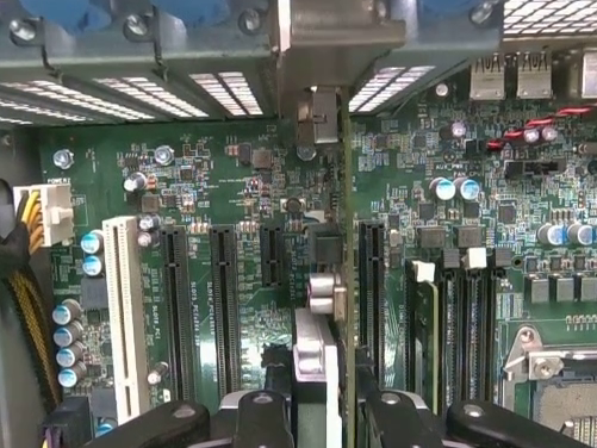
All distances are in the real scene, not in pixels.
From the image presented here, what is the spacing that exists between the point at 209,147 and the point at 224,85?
8.2cm

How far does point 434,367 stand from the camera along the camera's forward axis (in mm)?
188

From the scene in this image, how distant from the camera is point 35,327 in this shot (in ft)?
0.62

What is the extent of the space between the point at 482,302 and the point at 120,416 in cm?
15.7

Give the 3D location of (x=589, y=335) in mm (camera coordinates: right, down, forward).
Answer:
(126, 48, 203)

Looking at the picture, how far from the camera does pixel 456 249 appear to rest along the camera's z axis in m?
0.18

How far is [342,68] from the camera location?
0.10 meters

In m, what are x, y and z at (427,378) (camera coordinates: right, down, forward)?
(0.053, 0.064, 0.196)

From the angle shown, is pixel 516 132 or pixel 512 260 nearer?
pixel 516 132

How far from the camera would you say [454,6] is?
0.253 feet

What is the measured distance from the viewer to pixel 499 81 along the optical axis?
0.17m

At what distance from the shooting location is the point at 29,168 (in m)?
0.20

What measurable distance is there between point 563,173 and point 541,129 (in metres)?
0.03

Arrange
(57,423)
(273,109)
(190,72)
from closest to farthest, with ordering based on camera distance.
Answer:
(190,72) < (273,109) < (57,423)

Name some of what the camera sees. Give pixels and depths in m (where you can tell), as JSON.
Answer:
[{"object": "gpu", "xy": [322, 400]}, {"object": "motherboard", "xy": [486, 234], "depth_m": 0.198}]

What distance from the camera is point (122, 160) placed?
19.2 centimetres

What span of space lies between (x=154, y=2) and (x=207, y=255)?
13.5 centimetres

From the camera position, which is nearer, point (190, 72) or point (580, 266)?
point (190, 72)
